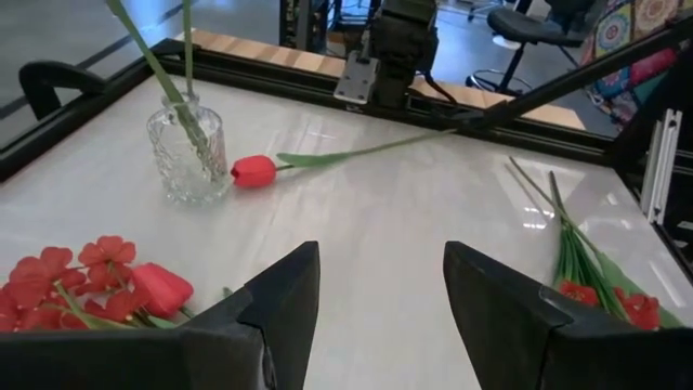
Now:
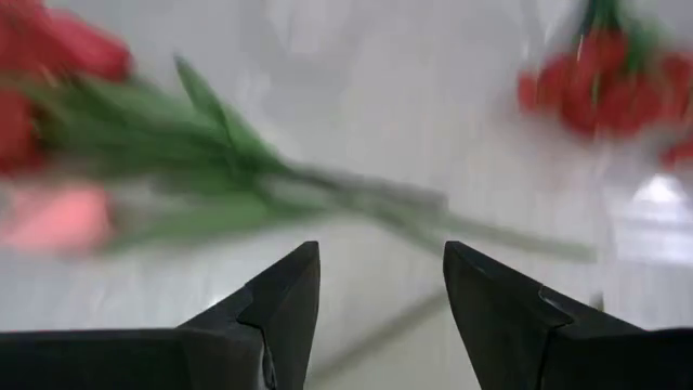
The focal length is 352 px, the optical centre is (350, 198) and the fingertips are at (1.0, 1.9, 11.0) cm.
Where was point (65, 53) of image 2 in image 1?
[144, 292]
